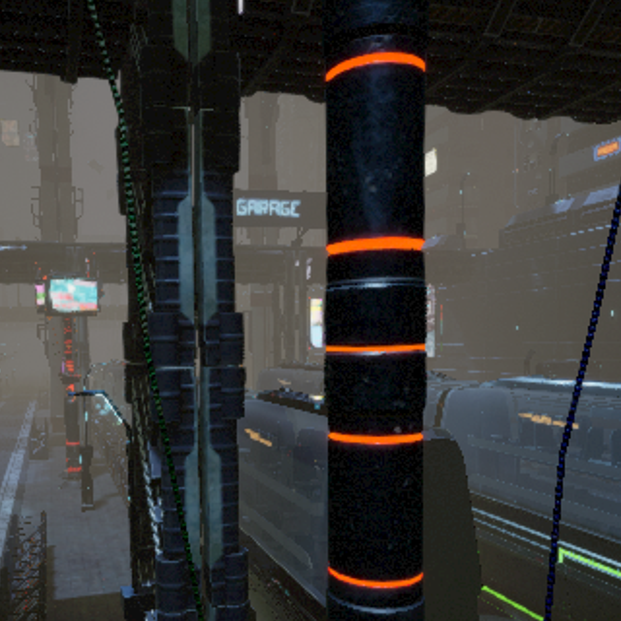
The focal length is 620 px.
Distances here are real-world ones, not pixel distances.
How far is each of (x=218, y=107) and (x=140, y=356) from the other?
3916mm

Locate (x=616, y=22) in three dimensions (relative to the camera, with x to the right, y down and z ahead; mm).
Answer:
(4008, -3792, 9888)

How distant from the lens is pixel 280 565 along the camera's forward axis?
1126 centimetres

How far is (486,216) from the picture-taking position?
7036 cm

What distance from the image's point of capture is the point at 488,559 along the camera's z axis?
16536 mm

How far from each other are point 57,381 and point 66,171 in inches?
594

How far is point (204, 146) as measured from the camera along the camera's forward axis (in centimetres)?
751

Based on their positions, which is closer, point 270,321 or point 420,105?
point 420,105

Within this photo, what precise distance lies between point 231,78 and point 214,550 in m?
5.64

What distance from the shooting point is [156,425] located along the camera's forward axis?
8.00 m

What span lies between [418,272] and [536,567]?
15398 mm

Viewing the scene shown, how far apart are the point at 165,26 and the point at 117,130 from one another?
107 inches

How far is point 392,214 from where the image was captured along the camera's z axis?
1.70 m

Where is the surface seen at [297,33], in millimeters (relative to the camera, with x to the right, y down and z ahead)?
(-244, -3410, 8468)

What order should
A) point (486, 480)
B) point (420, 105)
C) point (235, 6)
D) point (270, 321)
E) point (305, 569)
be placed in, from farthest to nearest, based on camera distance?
point (270, 321) → point (486, 480) → point (305, 569) → point (235, 6) → point (420, 105)

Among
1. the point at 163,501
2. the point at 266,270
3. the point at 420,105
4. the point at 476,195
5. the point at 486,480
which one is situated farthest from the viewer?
the point at 476,195

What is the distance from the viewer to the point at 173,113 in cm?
739

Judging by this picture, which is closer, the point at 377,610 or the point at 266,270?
the point at 377,610

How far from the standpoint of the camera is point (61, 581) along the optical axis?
15.1 meters

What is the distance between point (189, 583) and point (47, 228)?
4128cm

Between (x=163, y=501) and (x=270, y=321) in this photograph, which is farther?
(x=270, y=321)

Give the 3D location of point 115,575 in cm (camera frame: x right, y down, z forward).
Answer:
(-534, 728, 1566)

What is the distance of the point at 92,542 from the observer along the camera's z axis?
18.4 metres
